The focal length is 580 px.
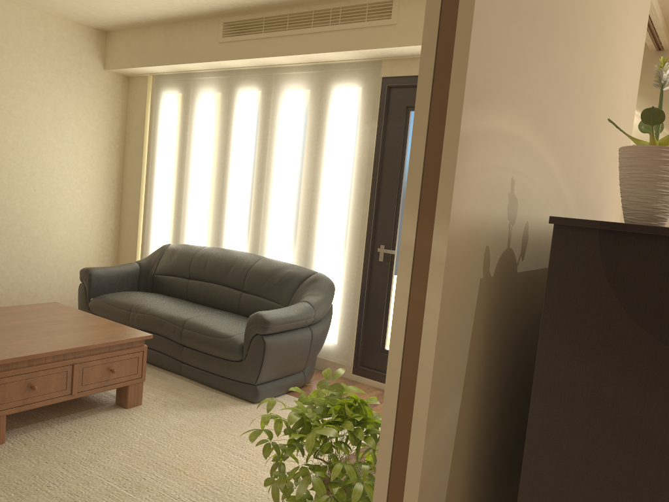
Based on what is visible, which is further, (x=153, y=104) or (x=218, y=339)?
(x=153, y=104)

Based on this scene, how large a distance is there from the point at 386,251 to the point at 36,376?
2565mm

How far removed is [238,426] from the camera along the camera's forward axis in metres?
3.65

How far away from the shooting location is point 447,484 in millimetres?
1390

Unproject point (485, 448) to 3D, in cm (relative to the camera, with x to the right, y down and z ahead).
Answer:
(41, 54, 158)

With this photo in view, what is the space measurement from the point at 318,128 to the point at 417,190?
3819mm

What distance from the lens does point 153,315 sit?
182 inches

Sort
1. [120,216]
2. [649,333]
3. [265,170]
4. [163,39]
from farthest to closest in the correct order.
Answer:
[120,216] > [163,39] > [265,170] > [649,333]

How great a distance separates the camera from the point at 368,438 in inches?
64.4

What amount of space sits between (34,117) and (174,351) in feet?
9.68

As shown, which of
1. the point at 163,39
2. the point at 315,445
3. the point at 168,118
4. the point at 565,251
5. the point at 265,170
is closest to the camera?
the point at 565,251

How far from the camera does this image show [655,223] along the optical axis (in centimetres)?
129

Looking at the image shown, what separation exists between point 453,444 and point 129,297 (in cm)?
415

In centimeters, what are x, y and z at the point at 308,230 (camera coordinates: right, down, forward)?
(-23, -18, 502)

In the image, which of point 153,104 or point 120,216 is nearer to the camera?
point 153,104

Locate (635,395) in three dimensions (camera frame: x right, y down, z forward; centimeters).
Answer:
(64, 31, 123)

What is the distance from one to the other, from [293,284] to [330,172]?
0.99m

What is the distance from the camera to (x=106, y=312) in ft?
16.3

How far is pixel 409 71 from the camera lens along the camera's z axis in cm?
443

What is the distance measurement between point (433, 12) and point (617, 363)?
0.84 metres

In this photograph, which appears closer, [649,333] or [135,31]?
[649,333]

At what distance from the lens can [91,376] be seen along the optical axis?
11.5ft

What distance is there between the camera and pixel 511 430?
1.77m
